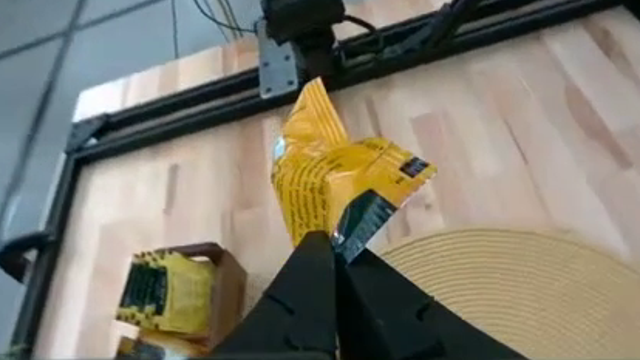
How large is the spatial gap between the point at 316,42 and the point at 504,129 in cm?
24.0

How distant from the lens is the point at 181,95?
0.696m

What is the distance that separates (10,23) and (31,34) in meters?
0.330

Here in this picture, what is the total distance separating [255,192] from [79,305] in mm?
231

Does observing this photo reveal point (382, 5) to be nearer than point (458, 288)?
No

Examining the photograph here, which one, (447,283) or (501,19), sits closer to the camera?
(447,283)

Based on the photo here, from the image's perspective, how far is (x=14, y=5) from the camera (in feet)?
10.617

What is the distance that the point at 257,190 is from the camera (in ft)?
1.884

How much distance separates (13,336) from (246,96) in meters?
0.388

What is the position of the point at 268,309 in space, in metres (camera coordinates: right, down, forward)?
(-0.007, 0.018, 0.071)

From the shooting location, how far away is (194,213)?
0.579 m

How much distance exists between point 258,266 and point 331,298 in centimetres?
44.6

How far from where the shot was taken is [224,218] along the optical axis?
563mm

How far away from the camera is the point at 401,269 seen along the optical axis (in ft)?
1.531

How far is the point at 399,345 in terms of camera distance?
0.064m

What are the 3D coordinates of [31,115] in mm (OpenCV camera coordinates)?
(-1421, -320, 2379)

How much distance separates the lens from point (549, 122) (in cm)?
52.2

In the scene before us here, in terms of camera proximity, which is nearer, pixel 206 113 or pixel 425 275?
pixel 425 275

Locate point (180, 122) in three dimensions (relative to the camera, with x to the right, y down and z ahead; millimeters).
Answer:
(-189, -77, 667)

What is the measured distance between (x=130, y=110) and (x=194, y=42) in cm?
177.6

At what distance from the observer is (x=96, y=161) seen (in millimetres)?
684
